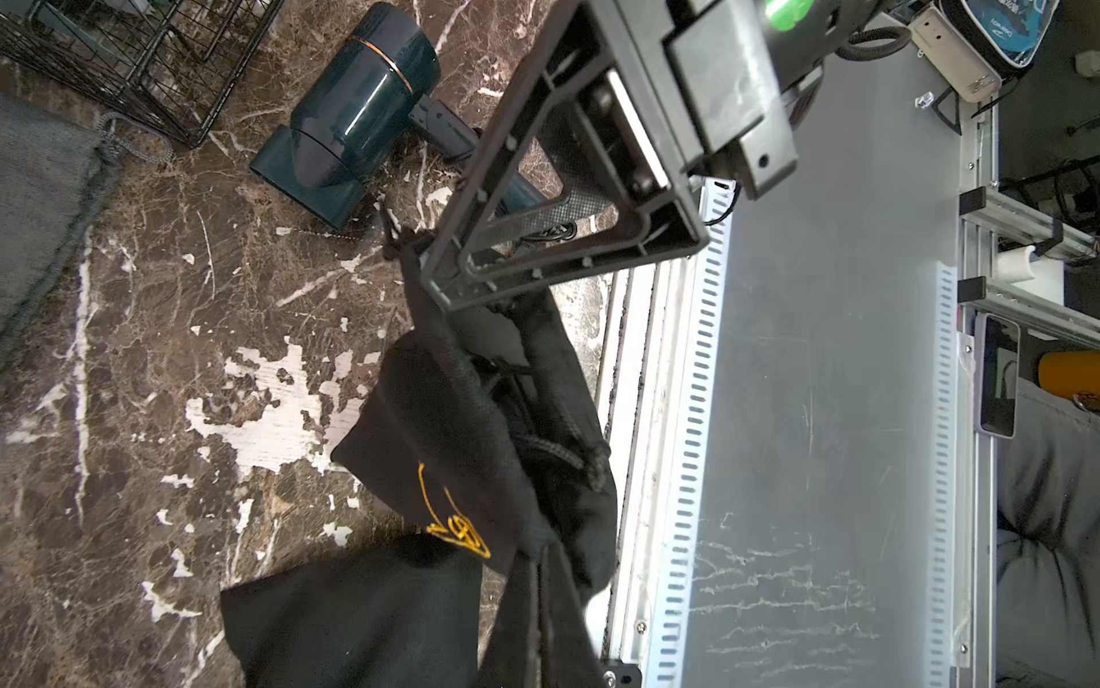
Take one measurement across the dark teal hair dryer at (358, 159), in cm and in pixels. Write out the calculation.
True span ≈ 15.7 cm
Edge pixels: (316, 215), (437, 59)
Apparent span = √((437 - 316)² + (215 - 59)²) = 197 px
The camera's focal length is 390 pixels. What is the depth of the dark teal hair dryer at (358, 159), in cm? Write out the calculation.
Distance from the camera = focal length × true span / apparent span = 390 × 15.7 / 197 = 31.1 cm
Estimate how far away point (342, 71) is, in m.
0.28
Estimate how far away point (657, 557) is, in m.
0.38
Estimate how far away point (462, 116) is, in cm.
36.9
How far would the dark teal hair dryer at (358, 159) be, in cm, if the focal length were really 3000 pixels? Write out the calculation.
Distance from the camera = focal length × true span / apparent span = 3000 × 15.7 / 197 = 239.1 cm
